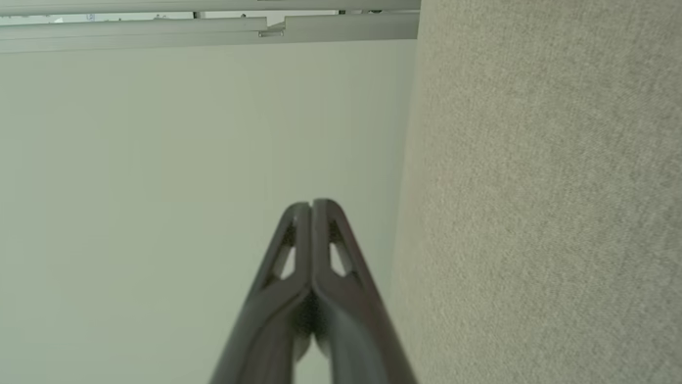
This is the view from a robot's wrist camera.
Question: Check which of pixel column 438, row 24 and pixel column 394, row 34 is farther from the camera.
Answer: Pixel column 394, row 34.

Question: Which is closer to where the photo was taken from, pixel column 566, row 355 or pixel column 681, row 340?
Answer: Pixel column 681, row 340.

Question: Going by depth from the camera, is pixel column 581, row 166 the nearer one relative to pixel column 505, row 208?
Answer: Yes.

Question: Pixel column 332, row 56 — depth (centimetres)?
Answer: About 71.6 cm.

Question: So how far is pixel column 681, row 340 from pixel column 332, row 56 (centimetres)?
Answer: About 62.2 cm.

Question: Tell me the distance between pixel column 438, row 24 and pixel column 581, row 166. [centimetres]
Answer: About 18.6 cm.

